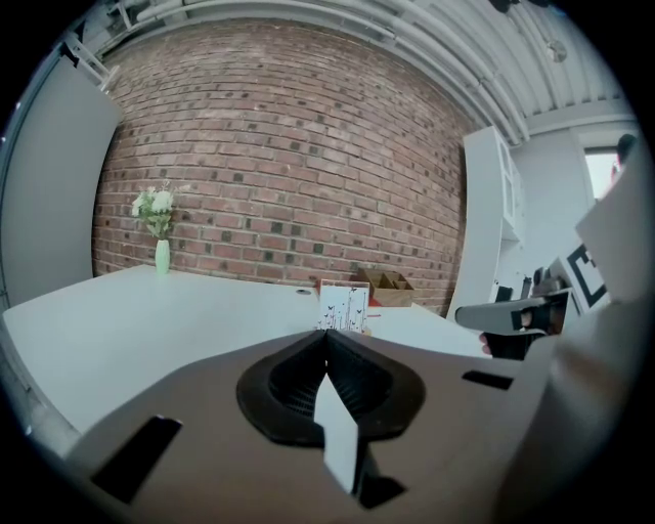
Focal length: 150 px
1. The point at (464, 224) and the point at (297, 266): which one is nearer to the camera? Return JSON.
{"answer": "point at (297, 266)"}
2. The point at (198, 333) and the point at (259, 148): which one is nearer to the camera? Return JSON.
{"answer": "point at (198, 333)"}
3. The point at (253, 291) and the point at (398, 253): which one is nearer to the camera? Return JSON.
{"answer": "point at (253, 291)"}
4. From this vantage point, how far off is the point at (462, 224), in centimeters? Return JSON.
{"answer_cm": 88.9}
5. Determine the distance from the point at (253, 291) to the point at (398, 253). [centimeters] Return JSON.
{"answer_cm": 68.9}
